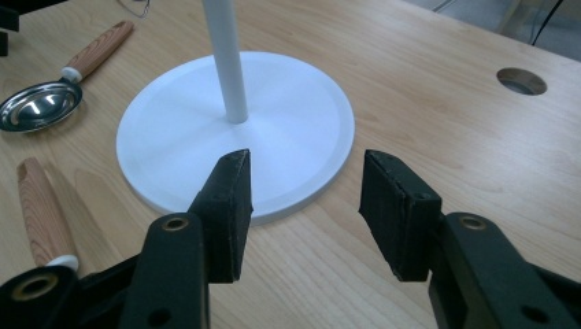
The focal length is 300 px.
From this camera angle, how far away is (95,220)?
0.216m

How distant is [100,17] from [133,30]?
68 millimetres

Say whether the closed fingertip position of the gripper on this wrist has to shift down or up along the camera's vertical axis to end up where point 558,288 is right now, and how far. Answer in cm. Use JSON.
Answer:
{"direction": "down", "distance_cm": 1.8}

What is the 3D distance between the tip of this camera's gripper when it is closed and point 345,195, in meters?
0.125

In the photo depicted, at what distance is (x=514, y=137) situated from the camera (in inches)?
10.63

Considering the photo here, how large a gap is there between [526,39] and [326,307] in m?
2.000

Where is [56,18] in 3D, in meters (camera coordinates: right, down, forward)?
(-0.317, -0.199, 0.403)

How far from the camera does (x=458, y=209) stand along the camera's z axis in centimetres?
22.4

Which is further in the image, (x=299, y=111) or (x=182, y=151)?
(x=299, y=111)

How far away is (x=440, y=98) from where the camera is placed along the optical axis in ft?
0.994

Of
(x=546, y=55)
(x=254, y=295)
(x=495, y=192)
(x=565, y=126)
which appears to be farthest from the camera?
(x=546, y=55)

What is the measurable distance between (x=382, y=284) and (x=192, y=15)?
0.404 m

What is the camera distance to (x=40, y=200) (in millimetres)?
199

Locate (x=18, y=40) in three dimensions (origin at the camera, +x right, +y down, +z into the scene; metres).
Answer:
(-0.337, -0.154, 0.368)

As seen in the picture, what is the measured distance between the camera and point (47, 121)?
265 mm

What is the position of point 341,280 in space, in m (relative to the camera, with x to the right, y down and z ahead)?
(0.034, 0.075, 0.192)

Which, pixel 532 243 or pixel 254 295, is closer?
pixel 254 295

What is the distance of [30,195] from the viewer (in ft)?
0.668

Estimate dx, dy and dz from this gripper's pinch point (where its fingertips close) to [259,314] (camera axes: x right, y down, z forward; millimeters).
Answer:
(-27, 84, 67)

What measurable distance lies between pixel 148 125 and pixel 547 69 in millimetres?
431

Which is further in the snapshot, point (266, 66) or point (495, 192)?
point (266, 66)

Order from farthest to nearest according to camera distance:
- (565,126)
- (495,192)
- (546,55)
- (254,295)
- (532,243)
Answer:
(546,55) → (565,126) → (495,192) → (532,243) → (254,295)

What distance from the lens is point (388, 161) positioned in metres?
0.094

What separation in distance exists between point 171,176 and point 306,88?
149 mm

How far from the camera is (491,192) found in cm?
23.3

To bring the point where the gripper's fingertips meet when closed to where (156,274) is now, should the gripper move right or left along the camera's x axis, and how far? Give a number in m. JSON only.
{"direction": "left", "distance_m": 0.033}

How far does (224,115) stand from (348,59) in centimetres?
16.7
